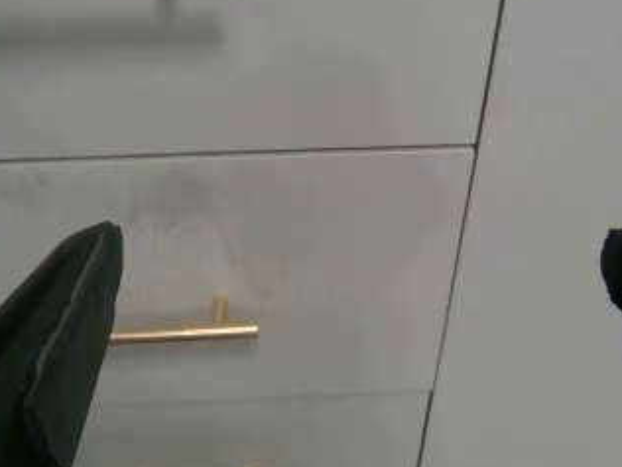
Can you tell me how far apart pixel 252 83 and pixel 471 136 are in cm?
12.2

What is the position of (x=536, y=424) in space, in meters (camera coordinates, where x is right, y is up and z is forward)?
(0.200, -0.170, 0.561)

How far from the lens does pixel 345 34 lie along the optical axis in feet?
1.007

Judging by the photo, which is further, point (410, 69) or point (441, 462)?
point (441, 462)

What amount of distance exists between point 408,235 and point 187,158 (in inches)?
5.58

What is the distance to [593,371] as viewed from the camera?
513mm

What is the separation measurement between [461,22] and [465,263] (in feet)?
0.544

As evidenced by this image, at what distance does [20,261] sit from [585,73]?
1.094 ft

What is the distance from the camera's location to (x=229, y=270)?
0.406 metres

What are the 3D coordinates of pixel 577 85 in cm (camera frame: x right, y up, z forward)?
(13.9, 7.7, 33.5)

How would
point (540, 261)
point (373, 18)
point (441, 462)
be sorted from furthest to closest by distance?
point (441, 462) → point (540, 261) → point (373, 18)

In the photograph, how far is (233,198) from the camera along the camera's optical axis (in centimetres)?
36.6

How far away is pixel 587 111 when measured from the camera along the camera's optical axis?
346 millimetres

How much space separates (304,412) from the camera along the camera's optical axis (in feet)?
1.730

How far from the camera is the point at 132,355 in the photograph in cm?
46.2

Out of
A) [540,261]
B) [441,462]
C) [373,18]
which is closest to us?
[373,18]

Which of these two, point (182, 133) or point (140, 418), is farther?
point (140, 418)

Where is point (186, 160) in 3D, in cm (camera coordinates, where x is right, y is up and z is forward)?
(-6.6, 3.9, 34.6)

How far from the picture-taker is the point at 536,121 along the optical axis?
1.140 feet

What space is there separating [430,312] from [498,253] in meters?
0.067

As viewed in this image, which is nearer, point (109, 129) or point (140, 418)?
point (109, 129)

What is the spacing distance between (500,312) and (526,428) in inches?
6.77

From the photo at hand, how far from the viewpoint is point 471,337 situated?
0.473 m
